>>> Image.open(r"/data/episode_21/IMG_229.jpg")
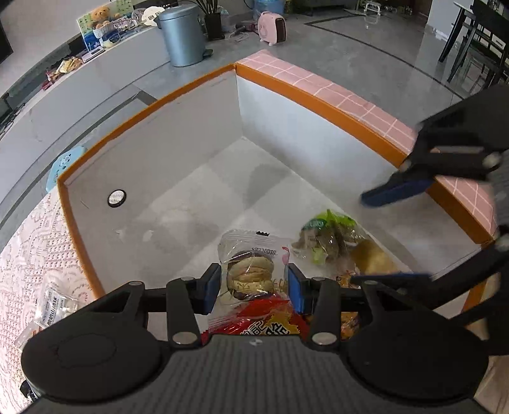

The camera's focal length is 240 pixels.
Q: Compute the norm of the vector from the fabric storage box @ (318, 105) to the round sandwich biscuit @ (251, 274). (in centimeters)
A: About 15.0 cm
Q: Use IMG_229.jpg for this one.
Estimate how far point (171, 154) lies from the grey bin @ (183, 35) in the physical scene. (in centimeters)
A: About 134.2 cm
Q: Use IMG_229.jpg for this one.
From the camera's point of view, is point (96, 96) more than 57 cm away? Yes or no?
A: Yes
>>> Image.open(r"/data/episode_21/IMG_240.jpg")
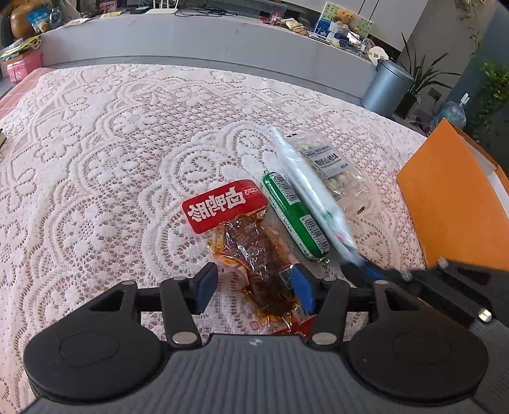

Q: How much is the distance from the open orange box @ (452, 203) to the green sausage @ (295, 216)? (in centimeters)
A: About 18.4 cm
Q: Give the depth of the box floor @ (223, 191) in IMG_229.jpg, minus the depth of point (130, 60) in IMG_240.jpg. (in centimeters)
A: -87.6 cm
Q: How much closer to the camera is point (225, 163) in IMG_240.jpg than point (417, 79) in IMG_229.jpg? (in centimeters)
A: 91.8 cm
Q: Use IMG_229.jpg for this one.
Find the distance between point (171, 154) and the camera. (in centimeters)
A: About 24.7 cm
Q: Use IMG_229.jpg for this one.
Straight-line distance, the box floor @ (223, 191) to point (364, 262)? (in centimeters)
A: About 17.2 cm
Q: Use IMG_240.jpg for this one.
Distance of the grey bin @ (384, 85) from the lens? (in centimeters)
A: About 123.1 cm
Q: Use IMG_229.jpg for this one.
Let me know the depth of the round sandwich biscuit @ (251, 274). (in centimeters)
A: About 14.2 cm
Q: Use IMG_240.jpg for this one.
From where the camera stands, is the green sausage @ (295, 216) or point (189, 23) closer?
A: The green sausage @ (295, 216)
